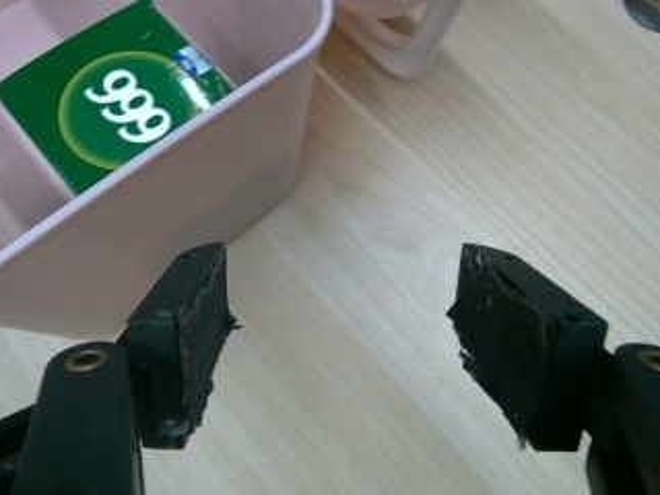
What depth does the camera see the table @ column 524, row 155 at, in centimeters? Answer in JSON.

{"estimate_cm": 28.2}

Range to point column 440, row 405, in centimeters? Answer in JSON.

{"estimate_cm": 23.2}

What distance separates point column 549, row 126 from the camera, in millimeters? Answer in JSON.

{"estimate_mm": 290}

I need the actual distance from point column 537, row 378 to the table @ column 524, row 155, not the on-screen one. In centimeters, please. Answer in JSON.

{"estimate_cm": 23.8}

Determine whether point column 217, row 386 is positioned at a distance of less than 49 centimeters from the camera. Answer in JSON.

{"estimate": true}

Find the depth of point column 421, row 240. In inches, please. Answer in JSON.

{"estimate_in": 10.1}

